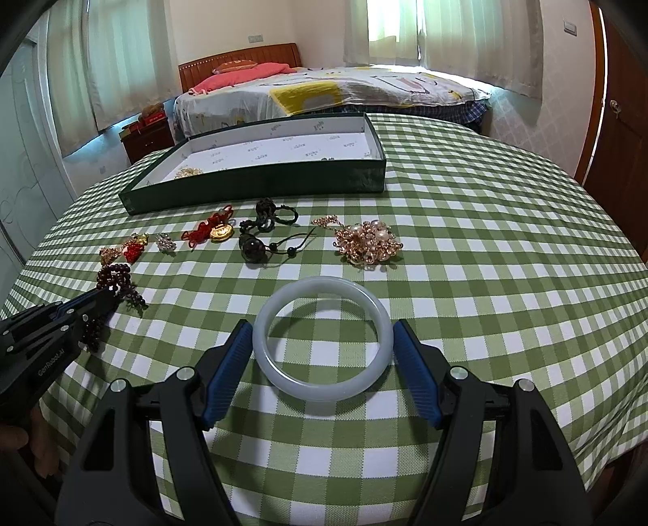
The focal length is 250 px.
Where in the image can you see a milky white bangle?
[324,390]

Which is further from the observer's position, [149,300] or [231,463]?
[149,300]

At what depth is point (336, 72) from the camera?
3.851 feet

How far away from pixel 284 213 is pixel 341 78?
870mm

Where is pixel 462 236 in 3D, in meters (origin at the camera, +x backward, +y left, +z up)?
(-0.181, -0.113, 0.020)

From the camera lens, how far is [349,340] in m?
0.129

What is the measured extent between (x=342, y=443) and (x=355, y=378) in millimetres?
32

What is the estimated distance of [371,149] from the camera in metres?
0.290

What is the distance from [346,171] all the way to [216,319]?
0.163 metres

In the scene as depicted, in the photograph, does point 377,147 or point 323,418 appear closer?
point 323,418

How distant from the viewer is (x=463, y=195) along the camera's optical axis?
0.225 metres

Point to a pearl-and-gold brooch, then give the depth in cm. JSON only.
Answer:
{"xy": [368, 242], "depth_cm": 16.9}

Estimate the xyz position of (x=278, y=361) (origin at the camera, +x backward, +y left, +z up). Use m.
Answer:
(-0.123, 0.024, -0.053)

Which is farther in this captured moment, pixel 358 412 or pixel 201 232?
pixel 201 232

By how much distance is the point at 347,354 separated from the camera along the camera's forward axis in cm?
12.3

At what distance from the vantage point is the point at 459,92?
95.6cm

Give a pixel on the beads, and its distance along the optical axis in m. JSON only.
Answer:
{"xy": [116, 272], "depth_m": 0.153}

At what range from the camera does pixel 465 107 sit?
1005mm

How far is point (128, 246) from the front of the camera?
0.192 m

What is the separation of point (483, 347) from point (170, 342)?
0.189 m
